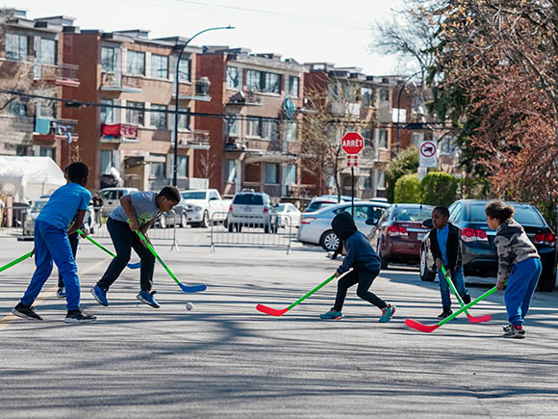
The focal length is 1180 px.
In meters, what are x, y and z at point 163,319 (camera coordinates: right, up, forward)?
(-1.24, -1.17, 12.55)

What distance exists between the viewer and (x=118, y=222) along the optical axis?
13697mm

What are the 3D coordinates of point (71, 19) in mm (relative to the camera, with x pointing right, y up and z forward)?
(-13830, 12642, 77788)

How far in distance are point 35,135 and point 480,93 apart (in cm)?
3799

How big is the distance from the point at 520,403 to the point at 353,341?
11.3ft

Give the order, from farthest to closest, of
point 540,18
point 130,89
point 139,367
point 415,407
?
point 130,89
point 540,18
point 139,367
point 415,407

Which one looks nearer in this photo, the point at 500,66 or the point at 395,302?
the point at 395,302

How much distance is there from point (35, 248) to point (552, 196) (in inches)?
941

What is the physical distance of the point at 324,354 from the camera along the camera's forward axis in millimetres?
10097

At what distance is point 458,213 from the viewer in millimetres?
21339

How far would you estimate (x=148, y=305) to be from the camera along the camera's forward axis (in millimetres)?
14100

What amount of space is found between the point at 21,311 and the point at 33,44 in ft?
196

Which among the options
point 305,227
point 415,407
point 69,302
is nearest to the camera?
point 415,407

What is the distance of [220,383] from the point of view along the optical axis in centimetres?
818

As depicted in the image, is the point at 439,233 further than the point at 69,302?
Yes

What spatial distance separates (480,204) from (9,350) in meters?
13.1

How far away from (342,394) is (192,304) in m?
6.80

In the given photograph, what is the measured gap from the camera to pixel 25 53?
226ft

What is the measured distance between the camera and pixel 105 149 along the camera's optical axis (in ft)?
248

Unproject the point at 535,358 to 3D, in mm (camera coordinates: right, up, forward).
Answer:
(2289, -1331, 10604)

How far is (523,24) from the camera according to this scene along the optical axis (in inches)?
1240

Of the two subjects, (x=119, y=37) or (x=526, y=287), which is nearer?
(x=526, y=287)

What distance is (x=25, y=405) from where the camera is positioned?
23.4 feet
